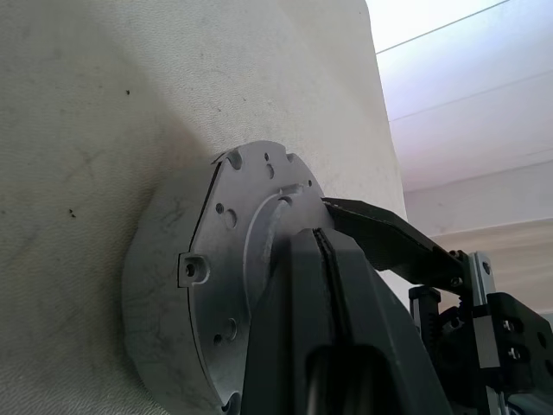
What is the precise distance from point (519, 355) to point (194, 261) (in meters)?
0.120

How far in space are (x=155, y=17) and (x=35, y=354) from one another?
0.413 ft

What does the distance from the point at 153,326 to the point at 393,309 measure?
0.189 feet

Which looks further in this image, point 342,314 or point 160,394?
point 160,394

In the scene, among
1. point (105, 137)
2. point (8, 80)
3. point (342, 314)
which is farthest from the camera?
point (105, 137)

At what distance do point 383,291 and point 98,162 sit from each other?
0.290 feet

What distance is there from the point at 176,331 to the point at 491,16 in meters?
1.050

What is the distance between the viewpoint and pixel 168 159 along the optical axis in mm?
127

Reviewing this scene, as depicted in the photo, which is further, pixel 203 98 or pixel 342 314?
pixel 203 98

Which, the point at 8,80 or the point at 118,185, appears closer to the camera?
the point at 8,80

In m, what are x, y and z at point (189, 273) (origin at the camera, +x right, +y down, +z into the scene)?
(-0.022, 0.016, 0.084)

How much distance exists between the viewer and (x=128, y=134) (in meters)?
0.113

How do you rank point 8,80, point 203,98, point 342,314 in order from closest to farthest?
point 342,314
point 8,80
point 203,98

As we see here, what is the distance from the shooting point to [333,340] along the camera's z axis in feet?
0.197

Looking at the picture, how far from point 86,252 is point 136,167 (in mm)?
33

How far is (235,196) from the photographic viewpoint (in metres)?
0.098

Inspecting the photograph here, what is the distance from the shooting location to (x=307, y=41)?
0.959 ft

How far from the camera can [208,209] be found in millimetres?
88

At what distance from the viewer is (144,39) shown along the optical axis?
128mm

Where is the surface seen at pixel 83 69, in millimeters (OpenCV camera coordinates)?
(-60, -44, 103)

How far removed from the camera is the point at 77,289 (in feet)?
0.298

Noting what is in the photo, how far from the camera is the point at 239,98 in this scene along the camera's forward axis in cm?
18.0

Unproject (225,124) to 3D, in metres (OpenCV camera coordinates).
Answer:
(-0.026, -0.042, 0.163)
